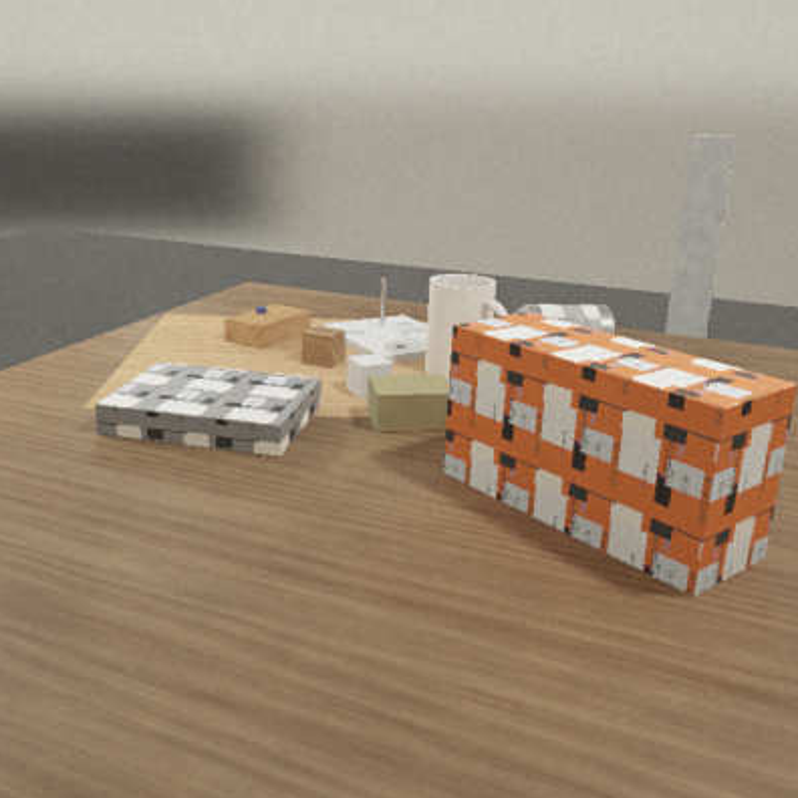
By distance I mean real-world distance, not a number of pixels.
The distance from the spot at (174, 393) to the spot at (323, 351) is 23.4 cm.
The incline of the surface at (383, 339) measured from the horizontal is 0°.
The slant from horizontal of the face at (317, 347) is 89°.
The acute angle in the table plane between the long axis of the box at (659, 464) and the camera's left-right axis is 49°.
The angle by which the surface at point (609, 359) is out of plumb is 90°.
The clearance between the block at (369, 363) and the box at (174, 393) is 4.7 cm.
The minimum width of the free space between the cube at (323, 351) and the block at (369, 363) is 6.9 cm.
